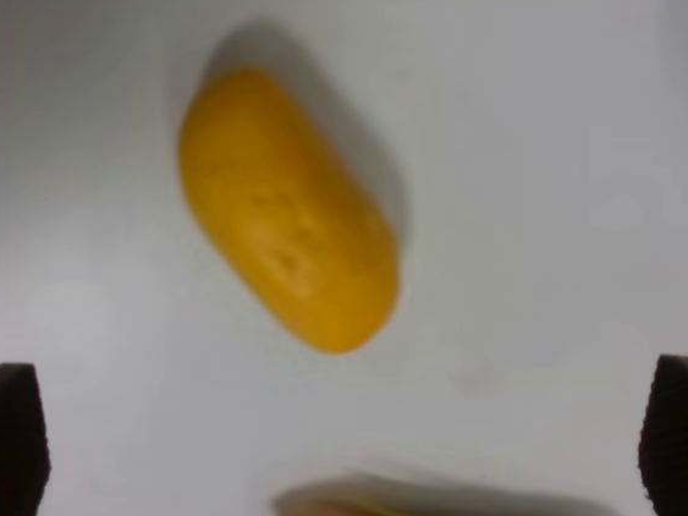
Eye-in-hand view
- Does the end effector need a leftward or rightward shift to align with the mango at pixel <276, 199>?
- left
- From the fingertips, how far forward (along the gripper axis) is the mango at pixel <276, 199>?
- 0.130m
